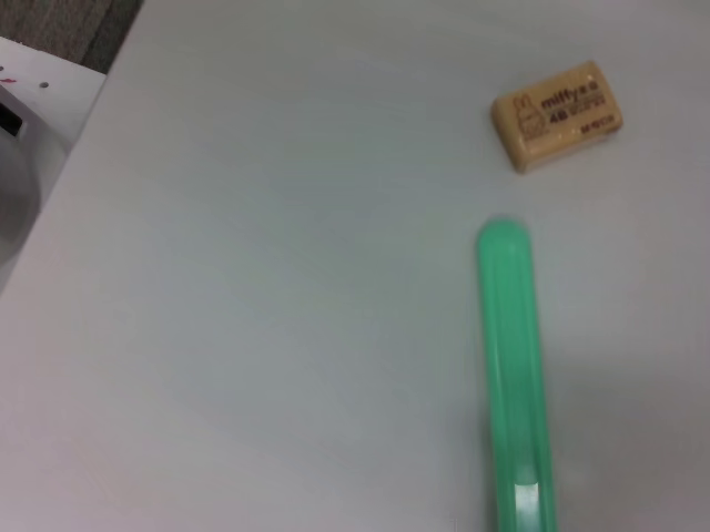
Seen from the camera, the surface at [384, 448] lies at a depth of 7 inches.
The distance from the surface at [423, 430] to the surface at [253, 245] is 3 inches.
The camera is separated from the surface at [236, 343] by 8 inches.
